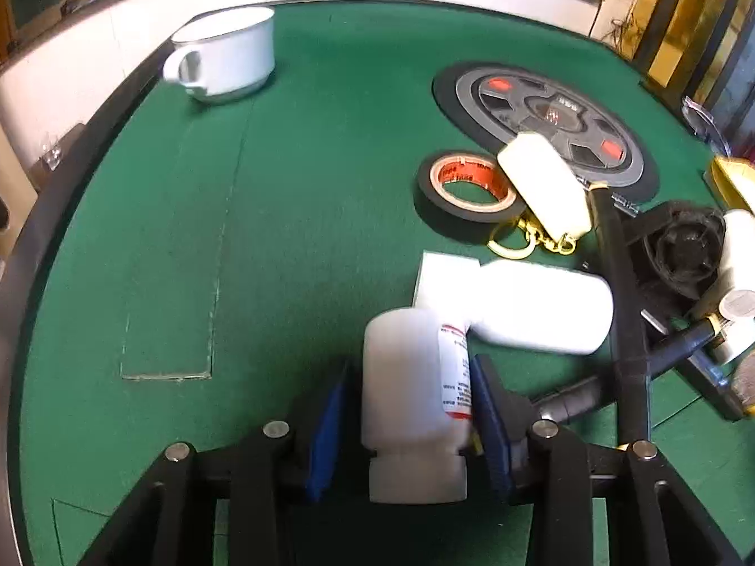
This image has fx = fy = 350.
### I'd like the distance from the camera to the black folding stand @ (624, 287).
It's 4.9in away.

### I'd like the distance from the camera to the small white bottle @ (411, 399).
It's 3.6in away.

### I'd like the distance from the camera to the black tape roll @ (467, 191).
It's 7.6in away.

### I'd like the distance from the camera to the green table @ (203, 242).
It's 5.9in away.

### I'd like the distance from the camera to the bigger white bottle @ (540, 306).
It's 4.7in away.

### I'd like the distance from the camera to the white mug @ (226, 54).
It's 7.3in away.

